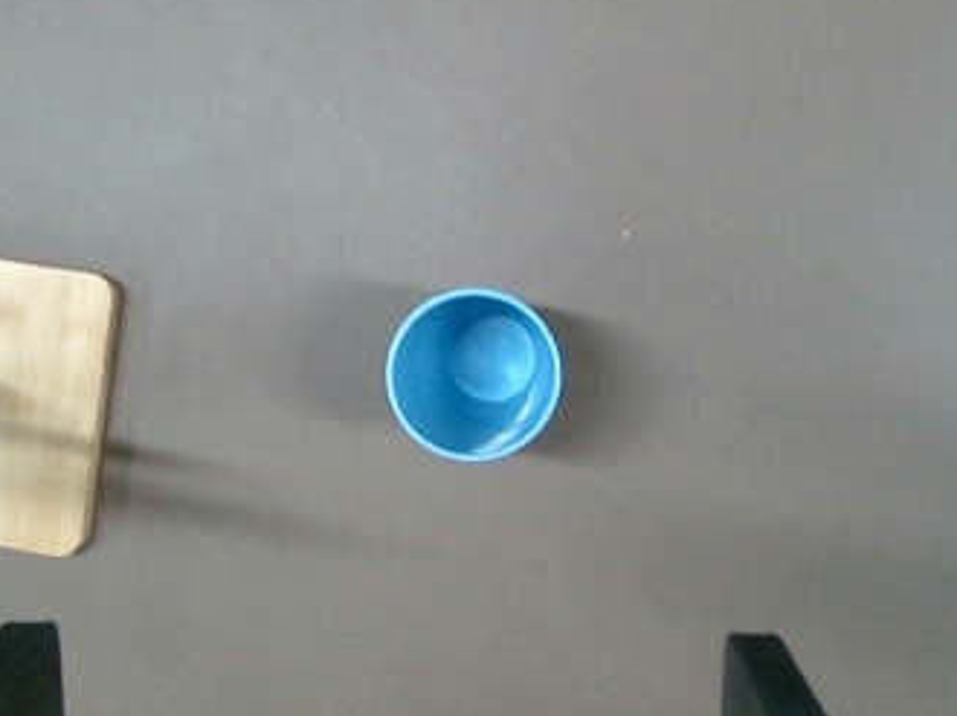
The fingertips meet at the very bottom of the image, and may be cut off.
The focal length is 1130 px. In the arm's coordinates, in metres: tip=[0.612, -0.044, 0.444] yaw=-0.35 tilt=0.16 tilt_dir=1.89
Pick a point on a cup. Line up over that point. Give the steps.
Cup: at (471, 372)
Going straight down, the gripper lands at: (523, 425)
Error right in the image: about -0.030 m
Error up in the image: about 0.022 m
Image right, in the arm's axes = (cos(yaw), sin(yaw)) = (cos(-0.35), sin(-0.35)) = (0.939, -0.343)
Image up, in the arm's axes = (-sin(yaw), cos(yaw)) = (0.343, 0.939)
Move = error right * image right + error up * image up = -0.030 * (0.939, -0.343) + 0.022 * (0.343, 0.939) = (-0.021, 0.031) m
Target = tip + move = (0.612, -0.044) + (-0.021, 0.031) = (0.591, -0.013) m
Distance to move = sqrt((-0.021)^2 + 0.031^2) = 0.037 m
Already lined up (within 0.02 m)? 0.037 >= 0.02, so no
